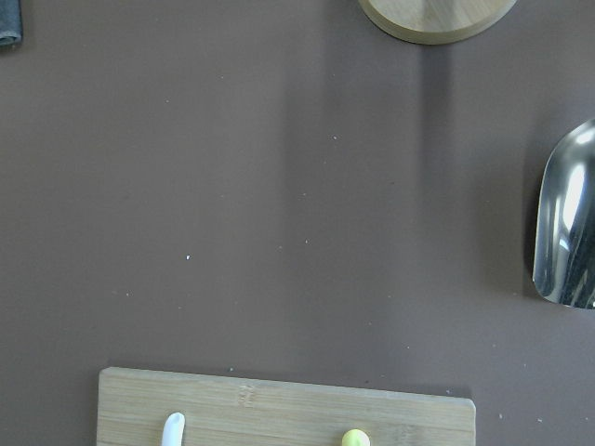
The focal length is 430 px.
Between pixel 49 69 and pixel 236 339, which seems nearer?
pixel 236 339

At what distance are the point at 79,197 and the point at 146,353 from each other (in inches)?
6.71

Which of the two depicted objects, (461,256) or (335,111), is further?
(335,111)

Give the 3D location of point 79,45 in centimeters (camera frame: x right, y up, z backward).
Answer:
(-22.8, 18.3, -44.6)

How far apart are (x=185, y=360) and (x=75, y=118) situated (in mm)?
269

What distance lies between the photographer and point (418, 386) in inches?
14.11

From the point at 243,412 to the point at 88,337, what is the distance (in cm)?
17.4

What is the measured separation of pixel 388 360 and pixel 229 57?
314 millimetres

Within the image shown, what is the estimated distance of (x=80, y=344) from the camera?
1.390 feet

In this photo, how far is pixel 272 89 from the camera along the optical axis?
0.40m

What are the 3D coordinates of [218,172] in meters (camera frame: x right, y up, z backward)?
(-0.076, 0.047, -0.407)

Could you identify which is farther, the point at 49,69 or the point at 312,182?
the point at 49,69

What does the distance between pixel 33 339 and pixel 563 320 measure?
49.1cm

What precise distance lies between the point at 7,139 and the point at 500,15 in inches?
19.57

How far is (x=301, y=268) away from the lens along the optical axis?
385 millimetres

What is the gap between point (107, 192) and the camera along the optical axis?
42.8cm

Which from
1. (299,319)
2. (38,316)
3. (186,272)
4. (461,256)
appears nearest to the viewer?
(461,256)

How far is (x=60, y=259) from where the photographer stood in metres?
0.43

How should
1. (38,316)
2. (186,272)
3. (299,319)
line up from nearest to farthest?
(299,319)
(186,272)
(38,316)

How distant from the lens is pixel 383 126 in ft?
1.24

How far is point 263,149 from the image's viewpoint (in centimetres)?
39.9

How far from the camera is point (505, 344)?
0.35 meters

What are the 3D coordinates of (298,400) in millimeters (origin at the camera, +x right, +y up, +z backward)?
(0, -151, -362)
